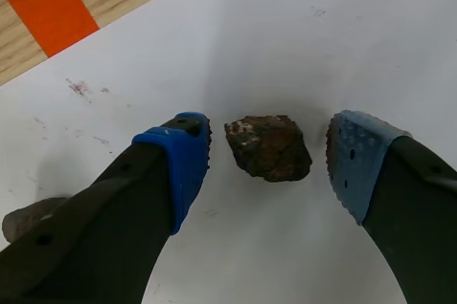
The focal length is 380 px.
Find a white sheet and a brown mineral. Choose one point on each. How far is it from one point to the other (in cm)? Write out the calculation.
White sheet: pixel (387, 9), depth ≈ 10.5 cm
Brown mineral: pixel (267, 147), depth ≈ 11.4 cm
Offset in the image plane ≈ 5.1 cm
Depth offset = 11.4 - 10.5 = 0.9 cm
Total distance = √(offset in the image plane² + depth offset²) = √(5.1² + 0.9²) = 5.2 cm
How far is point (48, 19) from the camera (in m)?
0.111
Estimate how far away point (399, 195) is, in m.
0.099
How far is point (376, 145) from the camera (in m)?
0.105
